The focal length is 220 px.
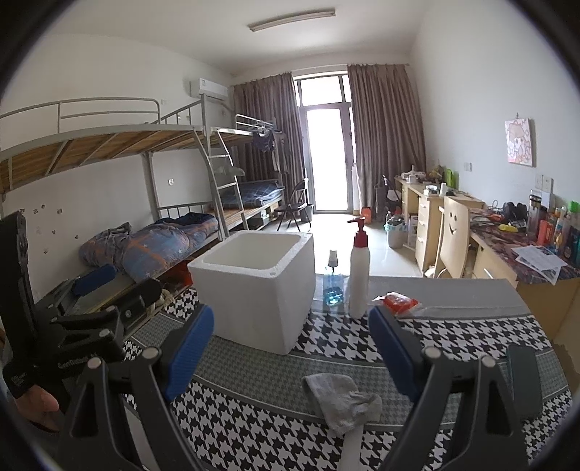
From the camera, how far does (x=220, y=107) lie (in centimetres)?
336.7

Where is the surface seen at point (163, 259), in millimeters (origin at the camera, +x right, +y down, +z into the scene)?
(-822, 84, 1268)

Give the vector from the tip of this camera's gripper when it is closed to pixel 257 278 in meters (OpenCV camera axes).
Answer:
(-0.045, 0.005, 0.165)

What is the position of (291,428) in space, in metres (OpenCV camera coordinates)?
(0.002, 0.239, 0.220)

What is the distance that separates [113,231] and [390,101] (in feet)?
13.877

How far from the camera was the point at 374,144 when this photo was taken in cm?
319.7

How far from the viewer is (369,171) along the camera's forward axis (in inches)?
133.19

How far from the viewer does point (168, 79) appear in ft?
6.866

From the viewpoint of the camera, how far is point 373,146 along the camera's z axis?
3216 mm

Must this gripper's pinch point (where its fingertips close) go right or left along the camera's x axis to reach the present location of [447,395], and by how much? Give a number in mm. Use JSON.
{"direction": "right", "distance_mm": 49}

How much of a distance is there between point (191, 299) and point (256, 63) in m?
4.347

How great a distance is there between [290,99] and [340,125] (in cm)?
100.1

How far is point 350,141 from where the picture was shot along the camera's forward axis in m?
3.458

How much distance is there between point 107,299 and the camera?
1.027 m

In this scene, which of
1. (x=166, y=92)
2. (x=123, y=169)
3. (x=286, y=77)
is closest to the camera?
(x=123, y=169)

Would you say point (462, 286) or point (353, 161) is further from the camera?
point (353, 161)

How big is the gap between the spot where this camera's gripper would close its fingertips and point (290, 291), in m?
0.205

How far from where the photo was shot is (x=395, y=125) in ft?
9.723

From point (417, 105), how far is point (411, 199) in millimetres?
1942

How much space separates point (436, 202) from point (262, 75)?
3732 millimetres

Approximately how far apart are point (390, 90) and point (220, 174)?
3088mm

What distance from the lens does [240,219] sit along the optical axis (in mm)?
2497

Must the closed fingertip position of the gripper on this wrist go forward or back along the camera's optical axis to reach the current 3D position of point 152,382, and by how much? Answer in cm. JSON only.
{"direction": "back", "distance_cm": 7.6}

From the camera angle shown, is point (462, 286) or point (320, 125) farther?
point (320, 125)

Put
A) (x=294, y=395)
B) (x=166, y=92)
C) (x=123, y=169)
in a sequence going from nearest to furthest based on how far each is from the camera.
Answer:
1. (x=294, y=395)
2. (x=123, y=169)
3. (x=166, y=92)

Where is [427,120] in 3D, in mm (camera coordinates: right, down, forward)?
(2079, -1932, 2501)

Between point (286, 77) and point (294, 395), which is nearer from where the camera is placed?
point (294, 395)
